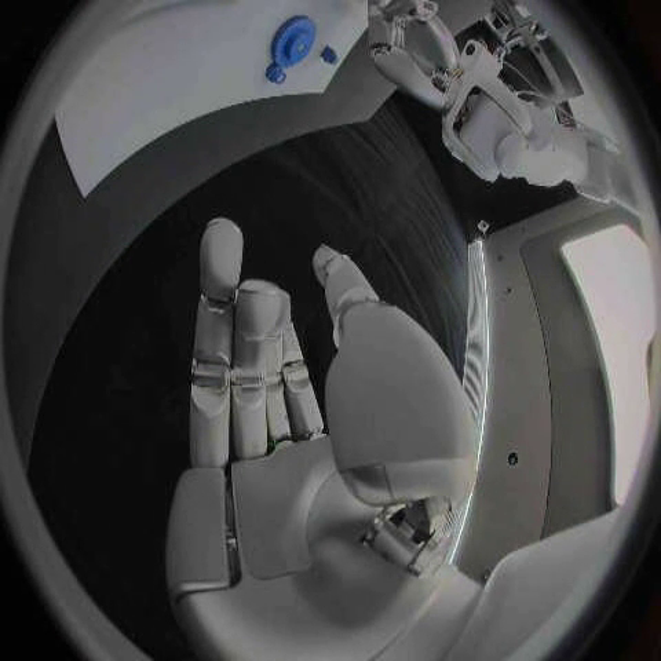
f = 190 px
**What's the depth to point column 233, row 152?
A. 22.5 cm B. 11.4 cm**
A. 22.5 cm

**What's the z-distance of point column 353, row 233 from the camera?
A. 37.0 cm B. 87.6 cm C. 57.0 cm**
B. 87.6 cm

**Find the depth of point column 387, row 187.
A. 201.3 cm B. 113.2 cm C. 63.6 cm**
B. 113.2 cm

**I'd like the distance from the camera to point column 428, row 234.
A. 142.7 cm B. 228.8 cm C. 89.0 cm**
A. 142.7 cm

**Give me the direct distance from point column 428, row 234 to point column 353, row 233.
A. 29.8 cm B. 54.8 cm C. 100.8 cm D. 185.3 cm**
C. 100.8 cm

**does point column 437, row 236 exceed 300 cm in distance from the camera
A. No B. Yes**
A. No

